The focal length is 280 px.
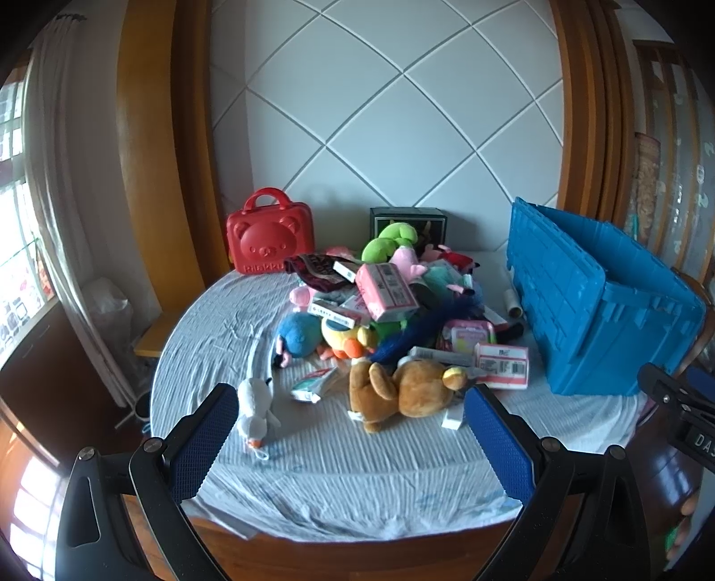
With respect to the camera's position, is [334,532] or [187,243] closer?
[334,532]

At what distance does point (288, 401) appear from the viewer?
0.505 meters

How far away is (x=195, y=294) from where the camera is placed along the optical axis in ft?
3.464

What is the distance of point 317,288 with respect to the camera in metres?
0.581

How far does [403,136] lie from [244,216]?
2.117 ft

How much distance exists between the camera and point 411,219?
92.8 cm

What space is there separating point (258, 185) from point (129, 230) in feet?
2.455

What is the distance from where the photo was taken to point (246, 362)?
1.951ft

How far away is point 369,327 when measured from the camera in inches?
21.66

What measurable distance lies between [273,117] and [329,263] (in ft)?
2.174

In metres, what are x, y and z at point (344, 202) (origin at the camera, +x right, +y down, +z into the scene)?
(-0.030, -0.404, 1.024)

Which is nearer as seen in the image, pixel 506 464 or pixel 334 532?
pixel 506 464

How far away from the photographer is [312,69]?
2.378 feet

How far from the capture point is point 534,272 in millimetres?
550

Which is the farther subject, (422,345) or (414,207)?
(414,207)

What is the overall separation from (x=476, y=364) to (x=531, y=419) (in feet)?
0.551

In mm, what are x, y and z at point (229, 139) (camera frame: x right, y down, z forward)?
(-478, -648, 856)

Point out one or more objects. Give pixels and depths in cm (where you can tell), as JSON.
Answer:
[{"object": "red bear-face case", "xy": [268, 239], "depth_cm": 85.2}, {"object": "brown plush bear", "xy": [405, 393], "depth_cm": 40.6}, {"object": "large blue crate", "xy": [595, 300]}, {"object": "blue plush", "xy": [297, 333], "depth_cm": 55.8}, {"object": "yellow duck", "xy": [344, 338], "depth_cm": 53.6}, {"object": "dark box", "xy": [409, 219], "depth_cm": 92.8}]
